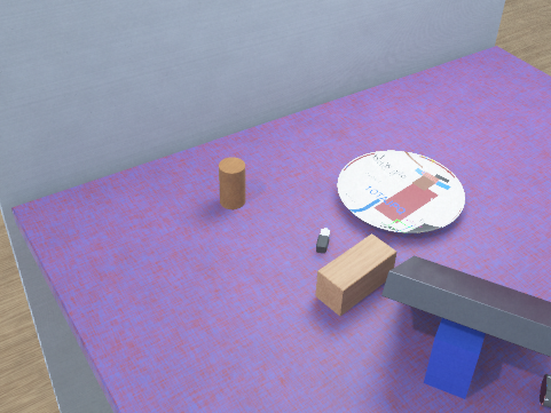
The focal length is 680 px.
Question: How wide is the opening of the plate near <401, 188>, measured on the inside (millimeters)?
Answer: About 182 millimetres

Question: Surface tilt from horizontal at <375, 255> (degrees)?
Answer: About 0 degrees

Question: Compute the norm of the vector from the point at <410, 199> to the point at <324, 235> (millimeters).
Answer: About 155 millimetres

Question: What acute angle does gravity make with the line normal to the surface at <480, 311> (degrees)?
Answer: About 53 degrees

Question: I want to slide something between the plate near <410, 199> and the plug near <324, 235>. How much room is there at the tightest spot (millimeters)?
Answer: About 42 millimetres

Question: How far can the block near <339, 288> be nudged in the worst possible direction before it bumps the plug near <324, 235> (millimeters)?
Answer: About 43 millimetres

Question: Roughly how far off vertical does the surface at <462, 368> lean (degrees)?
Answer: About 0 degrees

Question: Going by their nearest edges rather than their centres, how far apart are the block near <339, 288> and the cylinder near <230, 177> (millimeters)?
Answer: About 186 millimetres

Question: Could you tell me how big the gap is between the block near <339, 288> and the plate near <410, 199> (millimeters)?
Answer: About 44 millimetres

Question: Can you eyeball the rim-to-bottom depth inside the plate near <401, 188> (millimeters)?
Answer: About 13 millimetres

